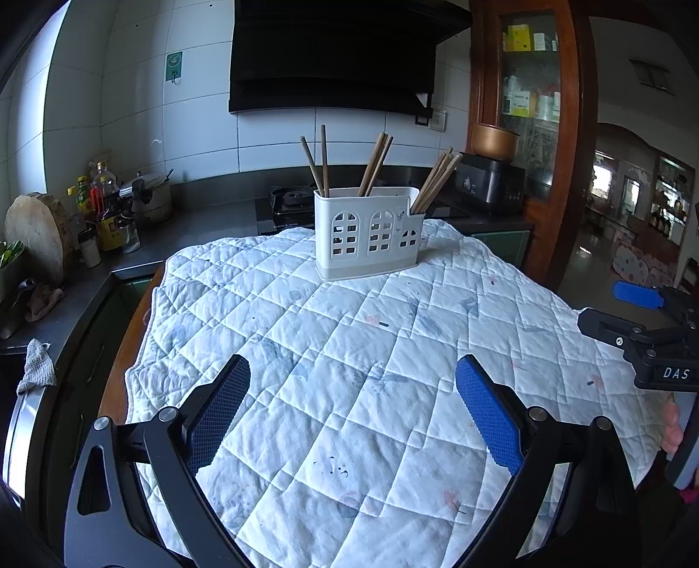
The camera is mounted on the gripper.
- So how far away from us is pixel (319, 125) in this picture?
A) 254 cm
B) 160 cm
C) 403 cm
D) 101 cm
- D
- Given pixel (369, 135) and pixel (191, 367), return the one closer to the camera.
A) pixel (191, 367)
B) pixel (369, 135)
- A
- Let me check the distance from pixel (556, 431) to pixel (369, 135).
A) 63 cm
B) 127 cm
- B
